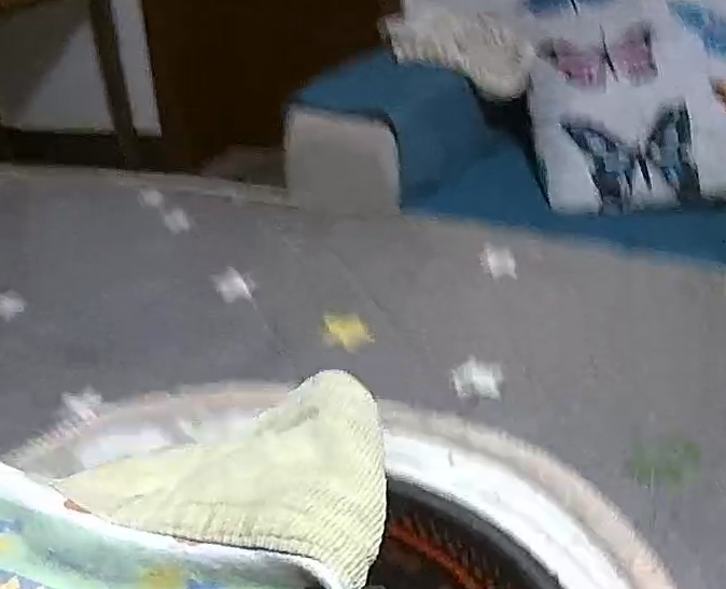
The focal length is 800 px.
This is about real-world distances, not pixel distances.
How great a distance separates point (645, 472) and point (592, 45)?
1227mm

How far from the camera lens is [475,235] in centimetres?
47.5

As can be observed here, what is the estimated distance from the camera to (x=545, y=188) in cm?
131.3

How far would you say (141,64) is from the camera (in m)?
2.421

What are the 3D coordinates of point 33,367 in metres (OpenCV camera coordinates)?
(-0.166, 0.034, 0.379)

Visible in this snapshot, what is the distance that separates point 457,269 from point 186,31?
2203mm

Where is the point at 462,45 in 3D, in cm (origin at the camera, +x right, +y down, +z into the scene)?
(18.1, -45.9, 140.7)

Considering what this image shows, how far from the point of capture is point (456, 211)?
1.253 meters

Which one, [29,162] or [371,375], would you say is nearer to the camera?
[371,375]

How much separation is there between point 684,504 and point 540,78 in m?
1.222

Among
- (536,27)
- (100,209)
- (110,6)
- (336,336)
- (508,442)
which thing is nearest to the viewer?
(508,442)

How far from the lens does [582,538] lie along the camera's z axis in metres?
0.264

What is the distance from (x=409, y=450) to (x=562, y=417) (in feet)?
0.219

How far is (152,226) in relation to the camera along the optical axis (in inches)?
20.44

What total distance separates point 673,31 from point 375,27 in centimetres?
101.1

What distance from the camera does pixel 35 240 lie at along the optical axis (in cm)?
51.9

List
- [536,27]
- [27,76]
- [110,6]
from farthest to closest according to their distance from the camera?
[27,76] → [110,6] → [536,27]

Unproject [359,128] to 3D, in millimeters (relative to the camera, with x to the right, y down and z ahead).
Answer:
(-5, -249, 1180)

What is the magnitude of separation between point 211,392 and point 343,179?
904mm

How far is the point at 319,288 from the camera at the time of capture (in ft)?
1.404

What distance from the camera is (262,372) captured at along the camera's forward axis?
14.27 inches

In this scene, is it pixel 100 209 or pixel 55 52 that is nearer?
pixel 100 209
